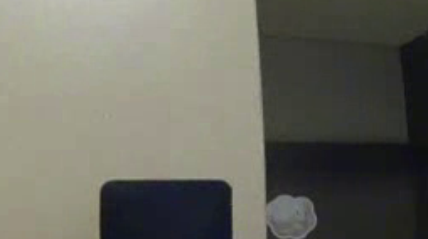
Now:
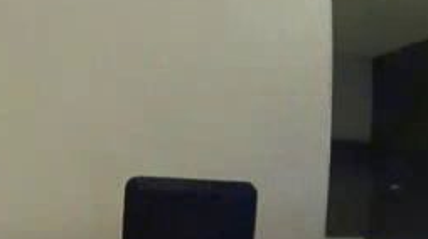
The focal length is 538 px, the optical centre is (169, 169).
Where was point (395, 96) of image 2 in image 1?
out of view
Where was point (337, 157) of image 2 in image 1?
[372, 164]
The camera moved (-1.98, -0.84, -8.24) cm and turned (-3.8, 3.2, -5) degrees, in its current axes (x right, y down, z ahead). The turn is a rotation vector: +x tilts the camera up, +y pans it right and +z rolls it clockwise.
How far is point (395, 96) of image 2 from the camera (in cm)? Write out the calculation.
In image 1: out of view, so can't triangulate
Estimated depth: about 55.2 cm
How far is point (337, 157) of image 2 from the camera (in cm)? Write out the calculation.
In image 1: (372, 164)
Lens distortion: too large to triangulate
Estimated depth: about 59.6 cm
